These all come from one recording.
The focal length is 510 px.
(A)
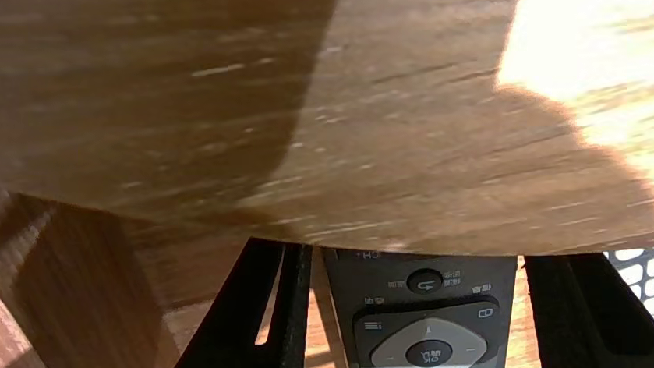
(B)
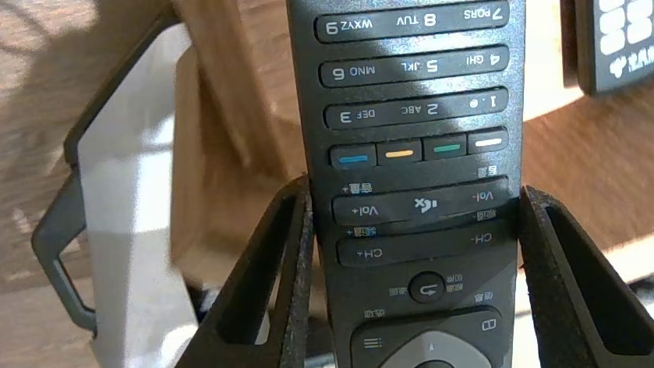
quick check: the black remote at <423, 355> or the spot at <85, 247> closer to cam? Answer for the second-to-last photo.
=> The black remote at <423, 355> is closer.
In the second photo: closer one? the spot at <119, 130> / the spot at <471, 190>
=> Should be the spot at <471, 190>.
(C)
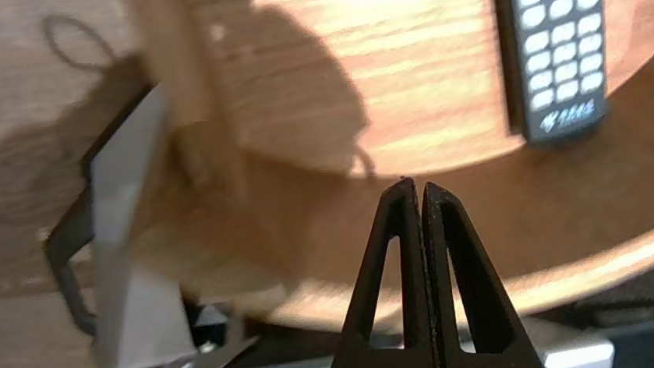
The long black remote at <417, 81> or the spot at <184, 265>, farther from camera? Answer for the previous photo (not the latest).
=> The spot at <184, 265> is more distant.
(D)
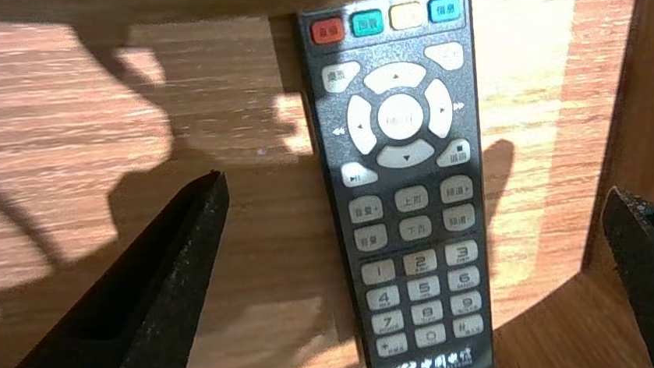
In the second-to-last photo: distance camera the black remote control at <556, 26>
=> 9.9 inches.
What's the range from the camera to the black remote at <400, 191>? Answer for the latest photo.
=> It's 6.2 inches away.
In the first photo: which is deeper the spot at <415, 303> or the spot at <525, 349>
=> My answer is the spot at <525, 349>.
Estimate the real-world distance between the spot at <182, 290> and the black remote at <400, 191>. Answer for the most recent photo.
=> My estimate is 3.2 inches.
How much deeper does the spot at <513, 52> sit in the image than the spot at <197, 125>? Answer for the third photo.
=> Just about 2.1 inches.
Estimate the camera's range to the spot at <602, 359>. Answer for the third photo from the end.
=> It's about 2.5 inches away.
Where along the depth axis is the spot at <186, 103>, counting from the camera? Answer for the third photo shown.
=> Somewhere near 8.0 inches.
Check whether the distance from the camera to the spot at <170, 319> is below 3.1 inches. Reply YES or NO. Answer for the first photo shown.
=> NO
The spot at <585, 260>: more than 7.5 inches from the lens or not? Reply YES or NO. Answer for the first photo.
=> NO
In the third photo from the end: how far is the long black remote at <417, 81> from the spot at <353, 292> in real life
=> Roughly 1.8 inches.
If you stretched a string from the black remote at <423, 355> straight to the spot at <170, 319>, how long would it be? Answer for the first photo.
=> That's roughly 4.5 inches.
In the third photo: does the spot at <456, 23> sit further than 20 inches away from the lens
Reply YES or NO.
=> NO
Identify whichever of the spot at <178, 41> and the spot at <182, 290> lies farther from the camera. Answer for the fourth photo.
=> That would be the spot at <178, 41>.
